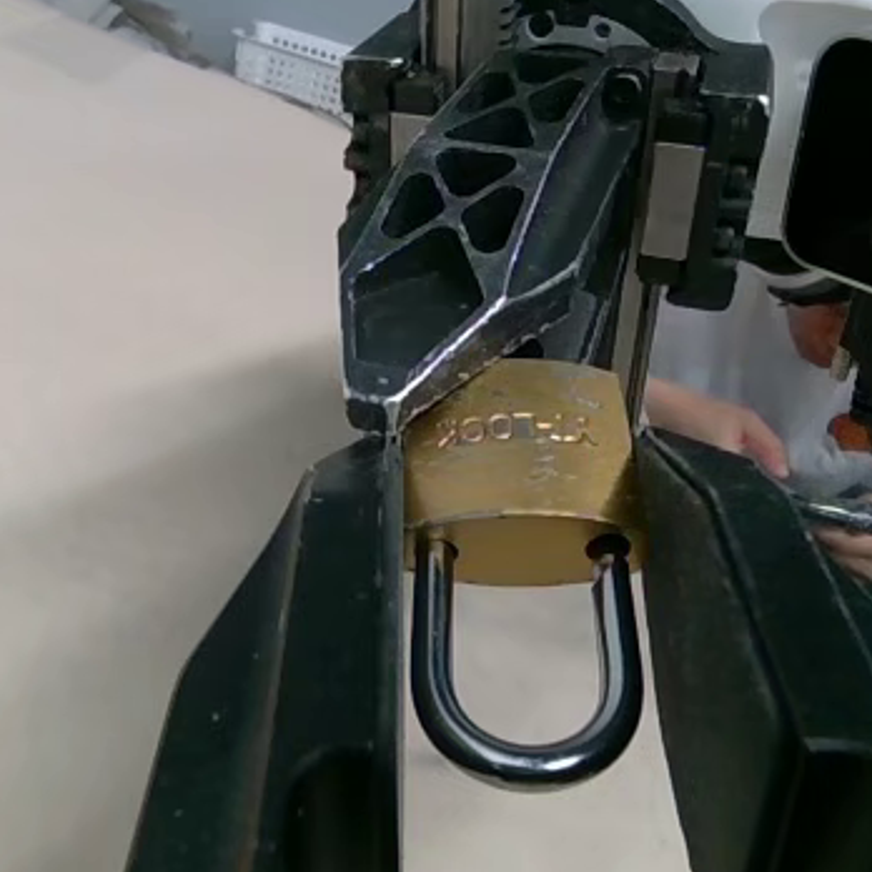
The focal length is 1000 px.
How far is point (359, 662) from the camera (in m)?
0.07
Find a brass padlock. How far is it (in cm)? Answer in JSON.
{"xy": [519, 462], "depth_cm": 9.5}
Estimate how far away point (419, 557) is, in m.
0.09
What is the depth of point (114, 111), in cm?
49.4
